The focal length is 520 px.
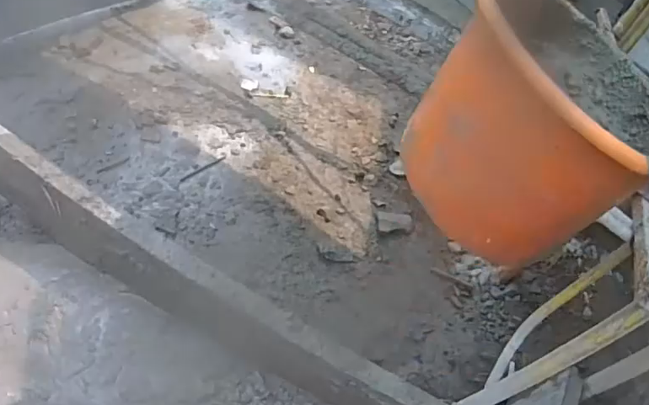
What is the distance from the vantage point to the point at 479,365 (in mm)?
1574

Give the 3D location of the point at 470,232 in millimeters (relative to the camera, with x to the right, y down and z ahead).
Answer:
(127, 25, 440)

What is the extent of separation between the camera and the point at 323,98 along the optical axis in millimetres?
1985

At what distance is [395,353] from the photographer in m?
1.51

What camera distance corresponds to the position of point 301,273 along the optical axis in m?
1.51

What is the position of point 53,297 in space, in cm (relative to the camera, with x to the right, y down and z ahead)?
(-66.0, 22.6, 113.2)

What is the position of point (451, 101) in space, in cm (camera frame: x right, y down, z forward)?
(10.3, -8.2, 41.0)

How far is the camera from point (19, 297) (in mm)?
1095

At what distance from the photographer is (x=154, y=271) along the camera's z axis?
107.7 centimetres

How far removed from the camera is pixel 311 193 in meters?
1.70

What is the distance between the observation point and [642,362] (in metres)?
1.08

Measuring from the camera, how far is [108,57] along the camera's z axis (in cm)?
170.1
